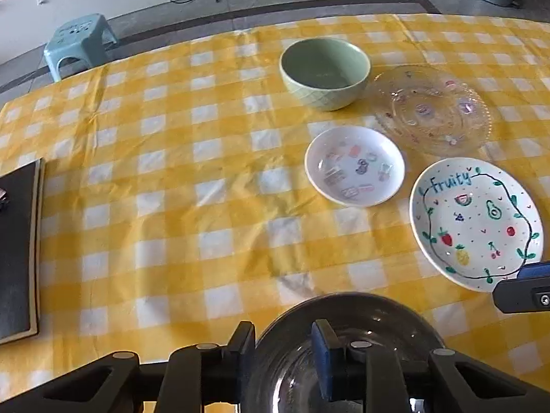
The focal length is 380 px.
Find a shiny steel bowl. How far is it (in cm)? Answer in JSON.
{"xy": [285, 375], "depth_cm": 19.8}
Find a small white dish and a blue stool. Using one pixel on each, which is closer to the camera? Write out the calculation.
Small white dish: at (355, 166), depth ≈ 37.3 cm
Blue stool: at (79, 44), depth ≈ 95.6 cm
Depths: 37.3 < 95.6
Answer: small white dish
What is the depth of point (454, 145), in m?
0.376
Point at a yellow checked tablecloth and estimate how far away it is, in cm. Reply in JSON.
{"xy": [181, 205], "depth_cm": 36.4}
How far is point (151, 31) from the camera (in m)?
1.190
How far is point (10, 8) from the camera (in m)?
1.019
